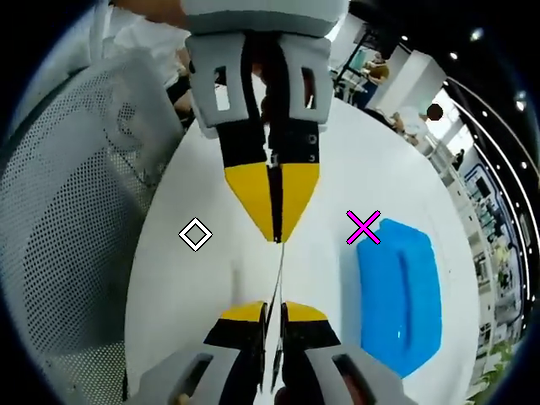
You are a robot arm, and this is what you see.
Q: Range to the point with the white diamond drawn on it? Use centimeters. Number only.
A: 14.6
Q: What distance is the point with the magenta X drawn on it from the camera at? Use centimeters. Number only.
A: 21.6
